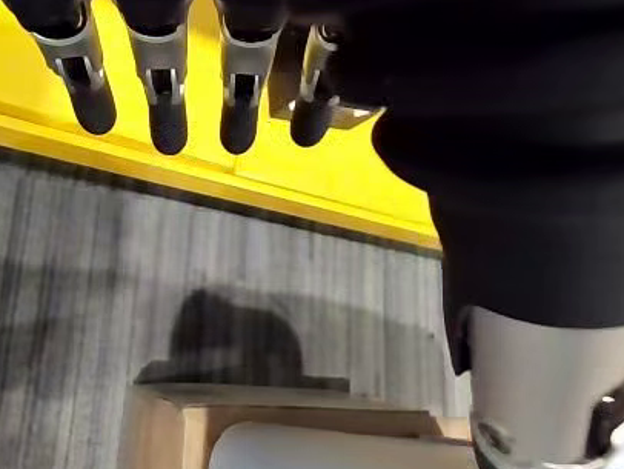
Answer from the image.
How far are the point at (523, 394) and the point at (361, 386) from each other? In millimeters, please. Approx. 634 millimeters.
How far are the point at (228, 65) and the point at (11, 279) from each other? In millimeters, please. Approx. 456 millimeters.
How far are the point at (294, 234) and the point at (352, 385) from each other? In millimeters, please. Approx. 233 millimeters.
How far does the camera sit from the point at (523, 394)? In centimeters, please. Approx. 10.0 centimeters.
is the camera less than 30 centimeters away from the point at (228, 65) Yes.
